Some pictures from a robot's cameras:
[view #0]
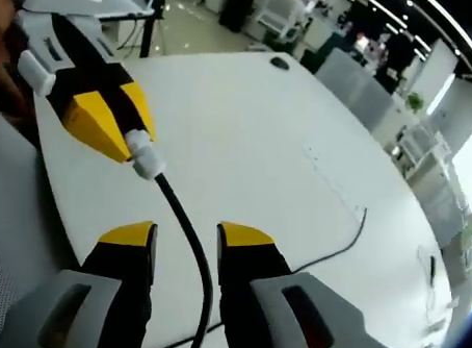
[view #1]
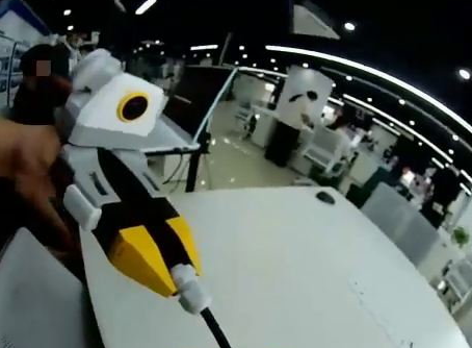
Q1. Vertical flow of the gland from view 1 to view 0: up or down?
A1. up

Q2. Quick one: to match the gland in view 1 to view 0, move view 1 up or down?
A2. up

